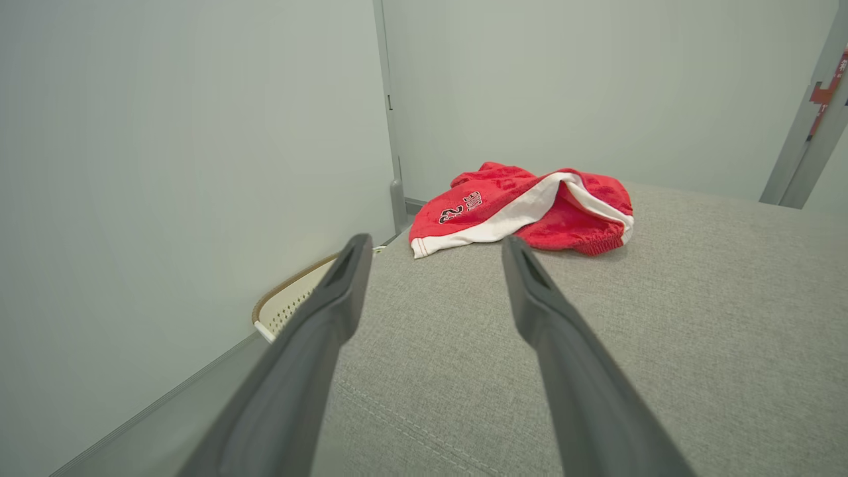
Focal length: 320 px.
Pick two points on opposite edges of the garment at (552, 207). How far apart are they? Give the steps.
Physical size ≈ 25.8 cm
Edges: (421, 210), (631, 206)
Size in the image = sqrt((631 - 421)^2 + (210 - 206)^2) = 210 px
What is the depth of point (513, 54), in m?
0.784
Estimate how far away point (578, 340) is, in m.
0.070
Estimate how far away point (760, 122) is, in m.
0.599
